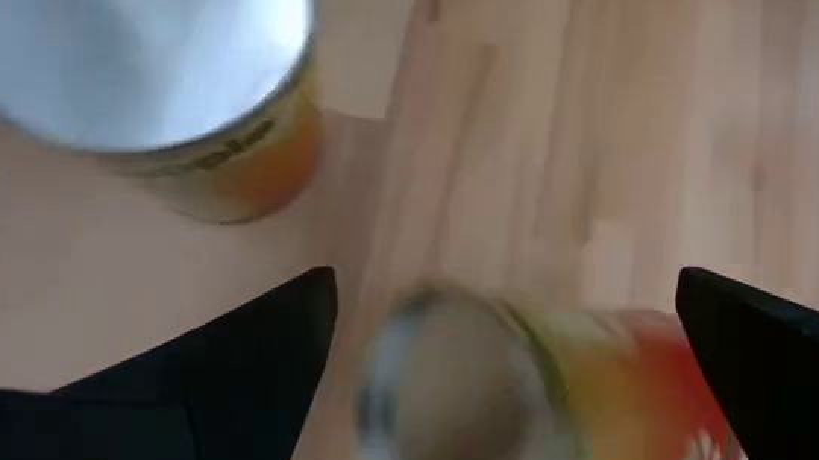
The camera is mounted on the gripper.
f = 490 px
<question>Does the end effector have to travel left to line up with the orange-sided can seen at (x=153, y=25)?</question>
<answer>yep</answer>
